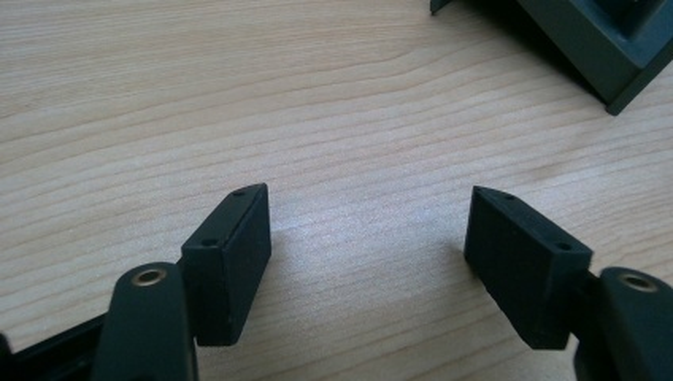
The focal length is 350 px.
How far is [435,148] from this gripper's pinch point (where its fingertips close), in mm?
41

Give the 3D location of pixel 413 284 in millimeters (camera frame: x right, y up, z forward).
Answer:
(24, -29, 107)

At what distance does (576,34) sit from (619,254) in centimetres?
8.6

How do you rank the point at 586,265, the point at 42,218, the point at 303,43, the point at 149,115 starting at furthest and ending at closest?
the point at 303,43 > the point at 149,115 > the point at 42,218 > the point at 586,265

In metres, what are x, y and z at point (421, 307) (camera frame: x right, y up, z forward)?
(0.025, -0.035, 0.103)

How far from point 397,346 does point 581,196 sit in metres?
0.09

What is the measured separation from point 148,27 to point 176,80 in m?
0.04

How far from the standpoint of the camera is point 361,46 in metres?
0.16

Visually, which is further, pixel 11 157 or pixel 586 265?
pixel 11 157

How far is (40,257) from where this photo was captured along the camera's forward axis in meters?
0.11

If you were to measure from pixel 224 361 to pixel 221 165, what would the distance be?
0.216 feet

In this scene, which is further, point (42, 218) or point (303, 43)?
point (303, 43)

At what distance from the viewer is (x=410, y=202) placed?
12.0cm

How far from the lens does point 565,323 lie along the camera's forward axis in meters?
0.07

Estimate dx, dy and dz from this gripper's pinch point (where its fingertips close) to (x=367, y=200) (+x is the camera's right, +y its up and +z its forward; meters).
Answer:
(0.001, 0.004, 0.007)

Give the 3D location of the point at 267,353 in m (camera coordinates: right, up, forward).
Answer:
(-0.020, -0.046, 0.097)

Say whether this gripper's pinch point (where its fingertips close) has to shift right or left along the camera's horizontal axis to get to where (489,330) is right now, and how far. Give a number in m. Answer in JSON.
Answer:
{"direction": "right", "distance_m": 0.035}

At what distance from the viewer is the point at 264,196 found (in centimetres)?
8.8

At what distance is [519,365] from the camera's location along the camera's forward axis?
0.10 meters

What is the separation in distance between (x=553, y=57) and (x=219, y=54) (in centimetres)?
15.2

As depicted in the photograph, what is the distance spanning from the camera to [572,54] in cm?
14.0

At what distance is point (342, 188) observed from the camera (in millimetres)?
123

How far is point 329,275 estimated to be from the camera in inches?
4.26

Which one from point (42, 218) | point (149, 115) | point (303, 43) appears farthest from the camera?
point (303, 43)

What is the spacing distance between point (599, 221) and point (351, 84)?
104 mm

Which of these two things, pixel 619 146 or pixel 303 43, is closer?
pixel 619 146

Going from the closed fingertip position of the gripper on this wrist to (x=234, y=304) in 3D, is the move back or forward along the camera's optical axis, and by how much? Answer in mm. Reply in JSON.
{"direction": "back", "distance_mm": 44}
